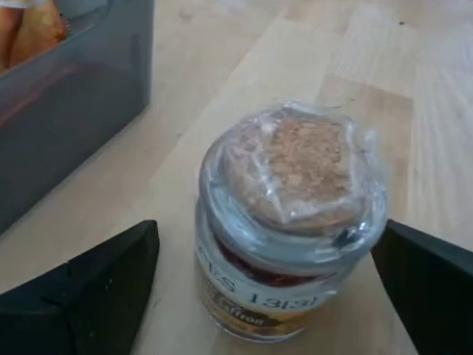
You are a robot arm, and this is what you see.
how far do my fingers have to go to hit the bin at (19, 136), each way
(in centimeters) About 7.4 centimeters left, 3.1 centimeters up and 0.2 centimeters forward.
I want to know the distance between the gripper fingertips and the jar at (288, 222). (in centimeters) It's 5.6 centimeters.
